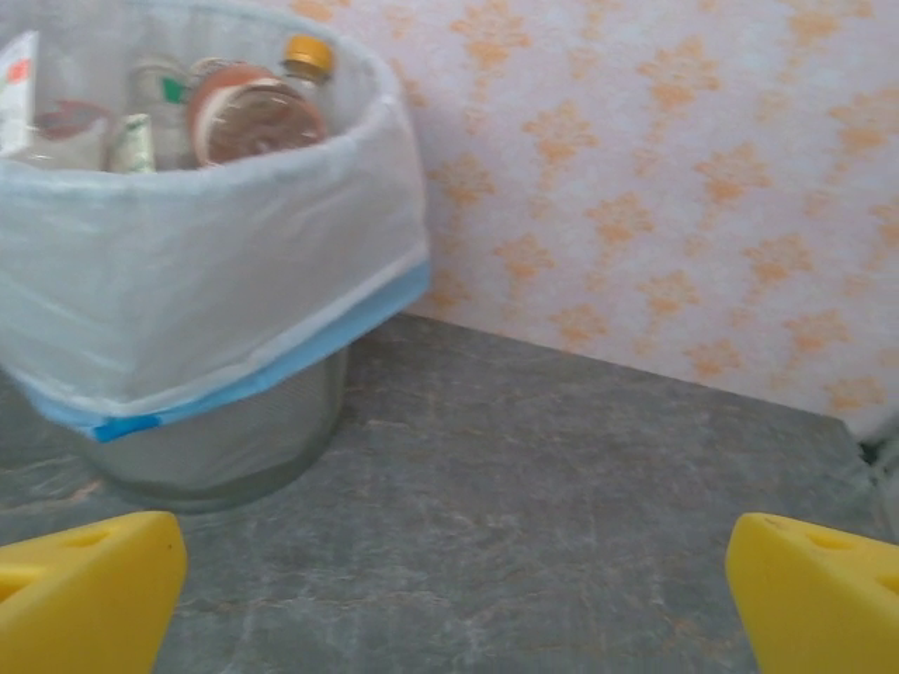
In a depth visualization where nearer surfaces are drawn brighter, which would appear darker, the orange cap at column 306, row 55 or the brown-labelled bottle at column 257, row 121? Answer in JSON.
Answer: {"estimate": "the orange cap"}
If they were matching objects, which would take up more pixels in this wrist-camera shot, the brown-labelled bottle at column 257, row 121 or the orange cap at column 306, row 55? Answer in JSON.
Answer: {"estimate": "the brown-labelled bottle"}
